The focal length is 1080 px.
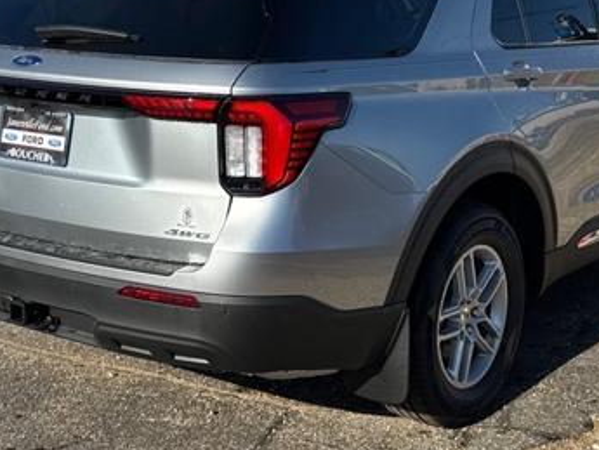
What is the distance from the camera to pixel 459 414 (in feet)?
12.5

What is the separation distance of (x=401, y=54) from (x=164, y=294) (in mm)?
1080

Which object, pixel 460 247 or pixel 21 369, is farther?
pixel 21 369

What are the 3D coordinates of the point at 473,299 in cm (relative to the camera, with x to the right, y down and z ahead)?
(62, 27, 385)

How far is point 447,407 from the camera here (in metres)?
3.74

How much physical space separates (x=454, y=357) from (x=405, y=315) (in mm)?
452

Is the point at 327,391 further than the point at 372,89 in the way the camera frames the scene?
Yes

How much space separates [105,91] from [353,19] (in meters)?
0.80

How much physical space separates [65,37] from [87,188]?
19.7 inches

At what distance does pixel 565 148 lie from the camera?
165 inches

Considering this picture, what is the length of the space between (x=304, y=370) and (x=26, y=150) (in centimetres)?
113

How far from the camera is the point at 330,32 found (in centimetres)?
327

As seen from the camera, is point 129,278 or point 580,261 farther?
point 580,261

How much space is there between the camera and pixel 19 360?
4.49 meters

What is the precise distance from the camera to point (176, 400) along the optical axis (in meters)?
4.10

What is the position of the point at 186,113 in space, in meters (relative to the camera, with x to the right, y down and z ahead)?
(-0.32, -0.32, 3.08)

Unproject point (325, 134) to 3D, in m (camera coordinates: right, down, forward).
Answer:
(0.08, -0.26, 3.11)

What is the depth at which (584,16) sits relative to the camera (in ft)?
14.8

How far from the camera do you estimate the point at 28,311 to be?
350cm

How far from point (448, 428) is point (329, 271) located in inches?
38.8

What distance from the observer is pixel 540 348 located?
4.65 metres
